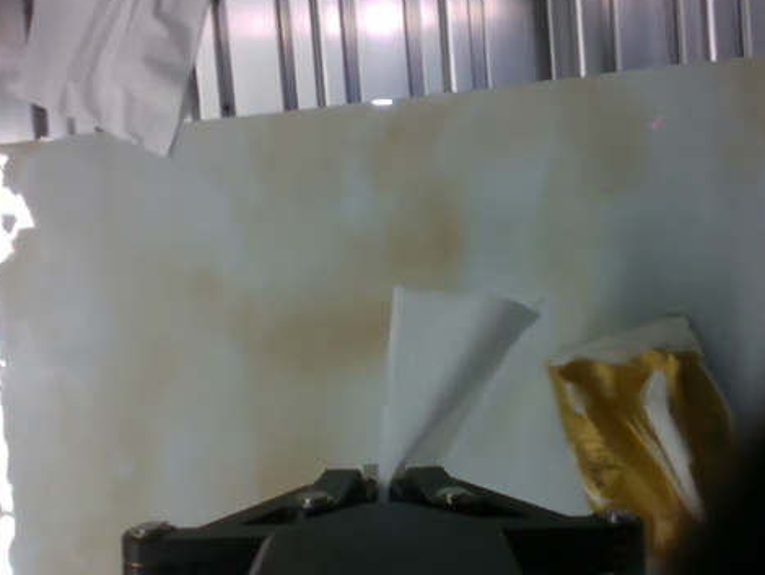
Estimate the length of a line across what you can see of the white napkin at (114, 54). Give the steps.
Actual size ≈ 10.0 cm
Endpoints: (29, 34), (189, 72)
Size in the image = √((189 - 29)² + (72 - 34)²) = 164 px
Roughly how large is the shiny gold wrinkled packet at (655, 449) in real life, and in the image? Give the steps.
Actual size ≈ 11.4 cm
Endpoints: (617, 336), (683, 528)
Size in the image = √((683 - 617)² + (528 - 336)²) = 203 px
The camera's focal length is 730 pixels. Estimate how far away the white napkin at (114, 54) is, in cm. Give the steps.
Depth = focal length × actual size / size in the image = 730 × 10.0 / 164 = 44.5 cm
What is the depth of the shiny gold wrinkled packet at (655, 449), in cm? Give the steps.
Depth = focal length × actual size / size in the image = 730 × 11.4 / 203 = 41.0 cm
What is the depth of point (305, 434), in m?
0.46
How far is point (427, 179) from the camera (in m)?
0.45
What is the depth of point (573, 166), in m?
0.45
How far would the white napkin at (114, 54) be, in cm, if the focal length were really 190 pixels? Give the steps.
Depth = focal length × actual size / size in the image = 190 × 10.0 / 164 = 11.6 cm
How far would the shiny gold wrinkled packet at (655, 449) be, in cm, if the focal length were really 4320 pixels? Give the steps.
Depth = focal length × actual size / size in the image = 4320 × 11.4 / 203 = 242.6 cm
